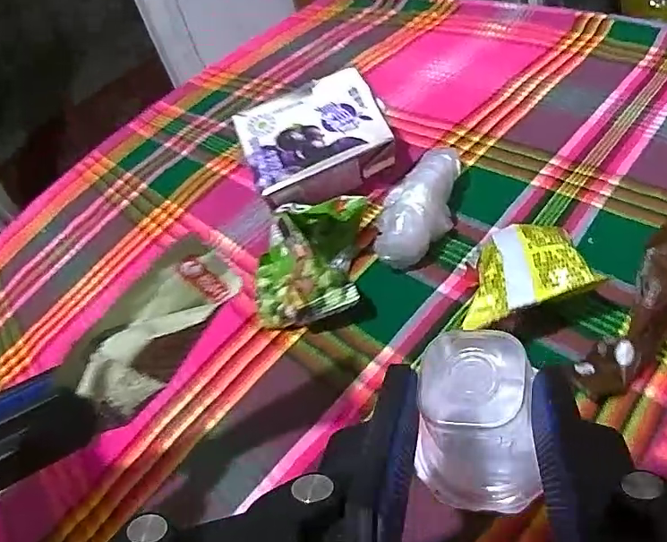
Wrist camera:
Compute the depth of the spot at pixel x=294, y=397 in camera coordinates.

21.8 cm

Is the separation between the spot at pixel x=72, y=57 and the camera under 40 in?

no

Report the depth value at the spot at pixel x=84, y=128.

219.9 cm

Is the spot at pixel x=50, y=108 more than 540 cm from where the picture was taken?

no

